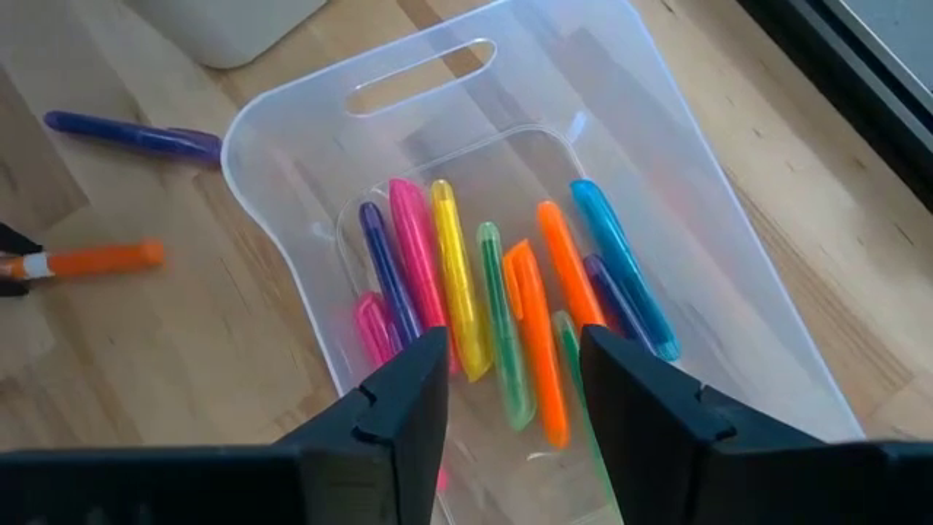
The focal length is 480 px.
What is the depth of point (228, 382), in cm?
20.9
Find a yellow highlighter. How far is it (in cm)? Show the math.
Pixel: (455, 263)
Edges: (434, 182), (479, 378)
Apparent span = sqrt((479 - 434)^2 + (378 - 182)^2) = 201 px
Real span: about 8.9 cm
Distance from the camera = focal length * real span / apparent span = 480 * 8.9 / 201 = 21.3 cm
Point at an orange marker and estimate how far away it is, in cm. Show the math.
Pixel: (519, 264)
Edges: (515, 247), (564, 446)
Apparent span = sqrt((564 - 515)^2 + (446 - 247)^2) = 205 px
Real span: about 8.5 cm
Distance from the camera = focal length * real span / apparent span = 480 * 8.5 / 205 = 19.9 cm
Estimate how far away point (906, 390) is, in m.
0.206
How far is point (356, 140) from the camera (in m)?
0.226
